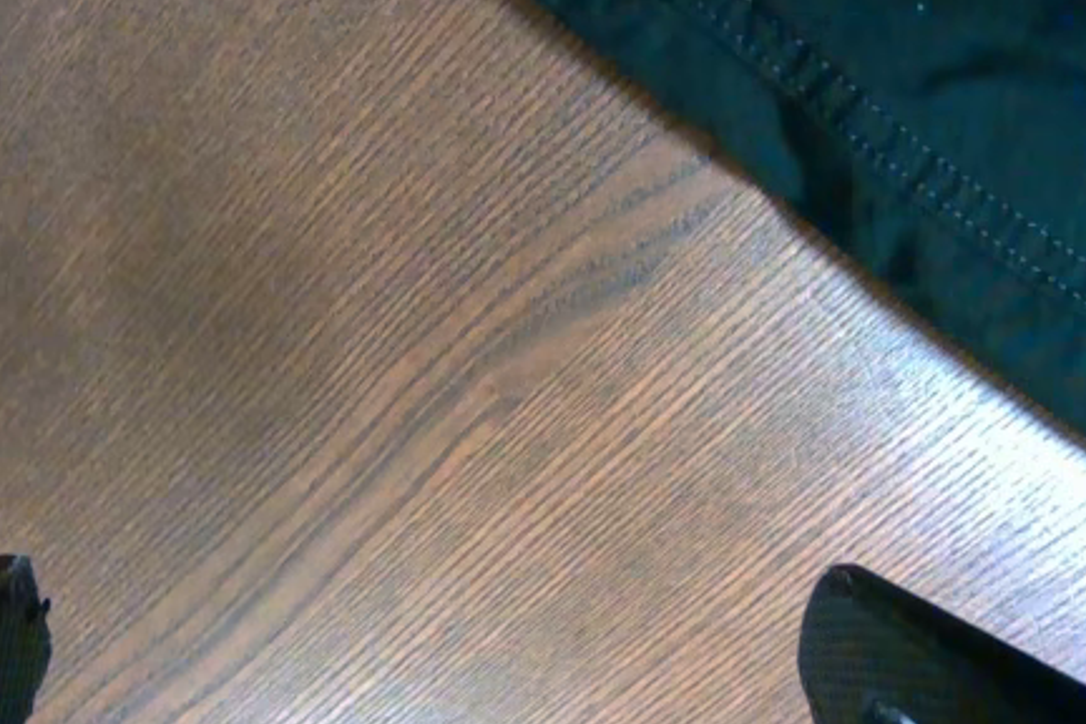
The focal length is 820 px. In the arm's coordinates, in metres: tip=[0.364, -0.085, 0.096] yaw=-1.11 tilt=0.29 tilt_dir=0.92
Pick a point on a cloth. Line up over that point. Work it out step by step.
Cloth: at (928, 21)
Where the gripper would land: (481, 373)
Offset right in the image ≈ 0.094 m
Offset up in the image ≈ 0.081 m
Image right, in the arm's axes = (cos(yaw), sin(yaw)) = (cos(-1.11), sin(-1.11)) = (0.445, -0.896)
Image up, in the arm's axes = (-sin(yaw), cos(yaw)) = (0.896, 0.445)
Move = offset right × image right + offset up × image up = 0.094 × (0.445, -0.896) + 0.081 × (0.896, 0.445) = (0.114, -0.048) m
Goal = tip + move = (0.364, -0.085) + (0.114, -0.048) = (0.478, -0.133) m
Distance to move = √(0.114² + (-0.048)²) = 0.124 m
Lined up already (within 0.02 m)? 0.124 ≥ 0.02, so no
